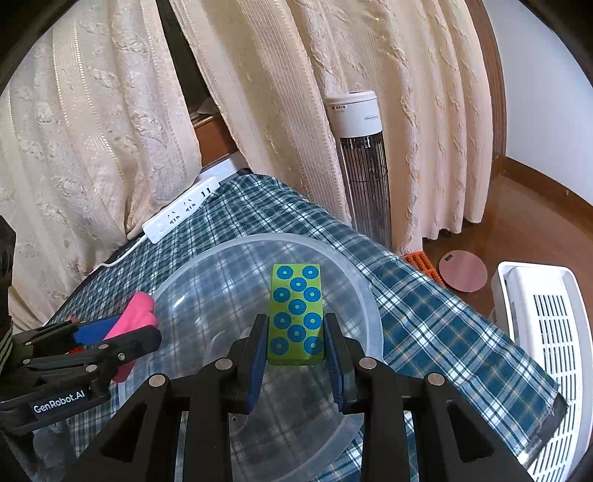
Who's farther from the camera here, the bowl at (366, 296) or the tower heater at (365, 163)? Farther: the tower heater
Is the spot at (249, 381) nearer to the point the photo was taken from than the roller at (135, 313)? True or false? true
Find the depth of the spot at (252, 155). Estimated at 48.6cm.
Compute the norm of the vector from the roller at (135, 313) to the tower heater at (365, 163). roughly 54.3cm
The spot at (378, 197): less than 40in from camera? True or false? true
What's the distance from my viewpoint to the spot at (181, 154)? 35.0cm or so.
